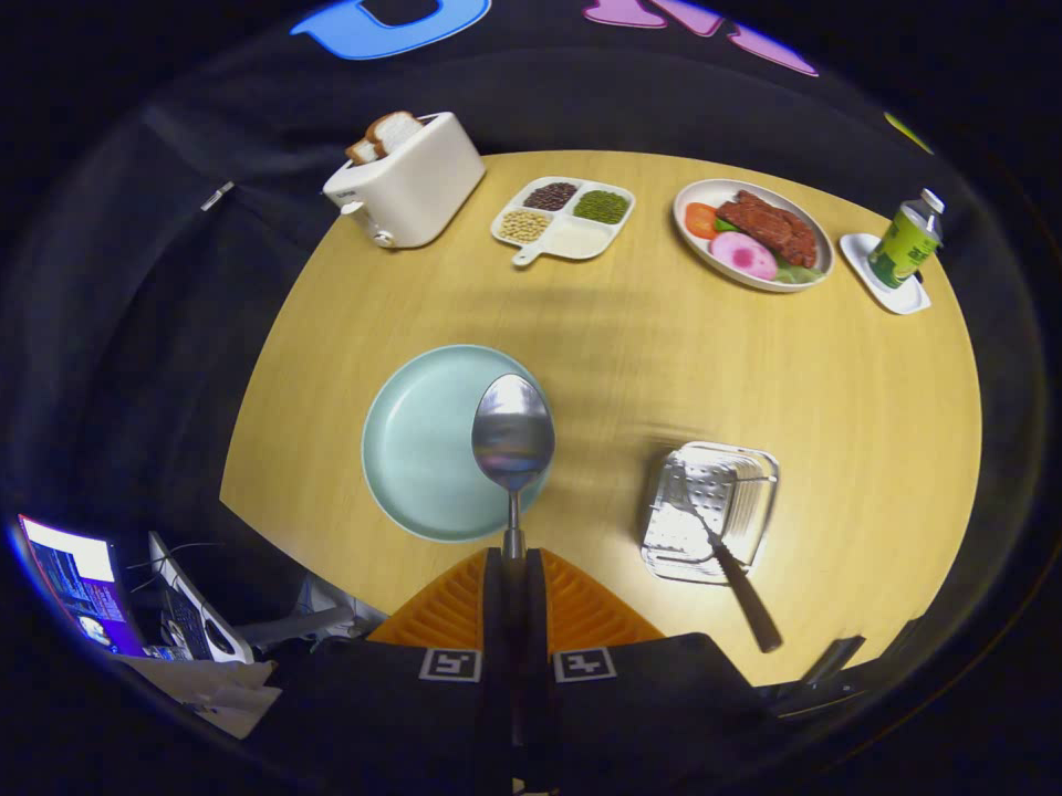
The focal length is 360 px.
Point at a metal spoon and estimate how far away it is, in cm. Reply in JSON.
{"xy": [511, 432], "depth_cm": 15.3}
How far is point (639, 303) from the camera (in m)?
0.34
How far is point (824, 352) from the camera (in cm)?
27.0
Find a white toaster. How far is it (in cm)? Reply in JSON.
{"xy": [405, 177], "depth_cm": 34.1}
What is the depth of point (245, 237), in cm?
64.5
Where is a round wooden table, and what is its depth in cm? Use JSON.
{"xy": [797, 375], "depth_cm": 27.4}
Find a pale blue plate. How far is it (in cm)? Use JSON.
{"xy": [423, 441], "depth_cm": 35.9}
